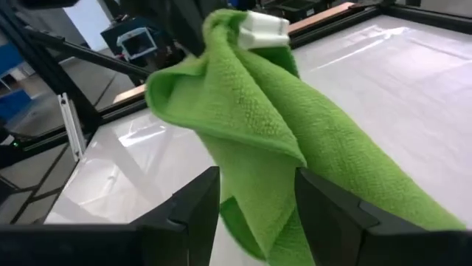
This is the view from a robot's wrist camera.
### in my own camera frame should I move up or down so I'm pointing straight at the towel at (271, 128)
Up

